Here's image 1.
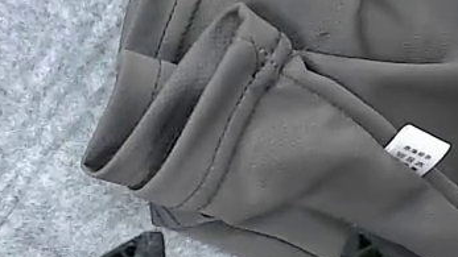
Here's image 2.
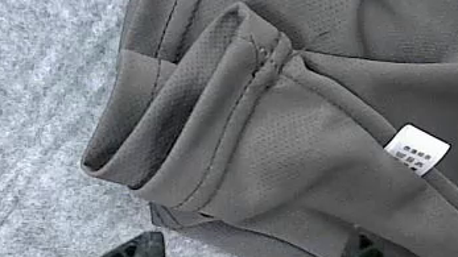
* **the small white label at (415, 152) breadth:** 0.5 inches
